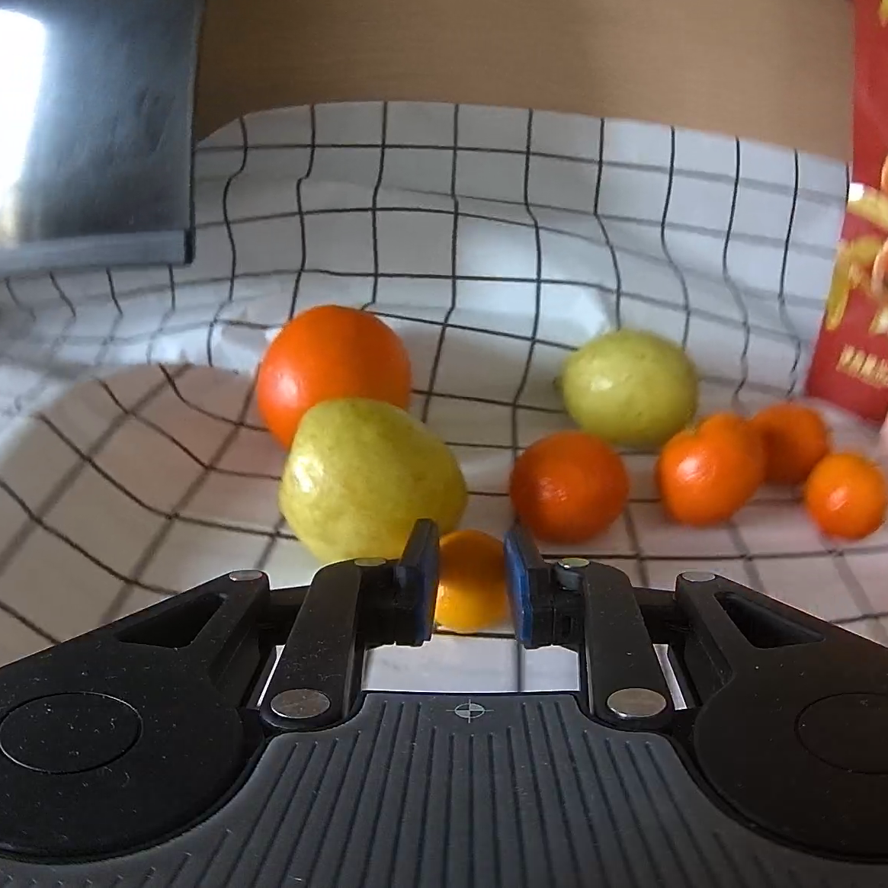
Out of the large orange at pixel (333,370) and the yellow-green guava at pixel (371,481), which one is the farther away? the large orange
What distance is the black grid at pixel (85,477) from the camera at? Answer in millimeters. 200 mm
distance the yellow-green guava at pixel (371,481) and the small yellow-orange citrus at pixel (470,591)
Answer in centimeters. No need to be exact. 5 cm
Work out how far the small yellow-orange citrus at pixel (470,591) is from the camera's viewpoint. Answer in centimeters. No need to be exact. 17 cm
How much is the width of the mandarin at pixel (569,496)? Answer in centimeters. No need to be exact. 5 cm
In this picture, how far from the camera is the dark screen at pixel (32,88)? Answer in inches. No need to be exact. 8 in
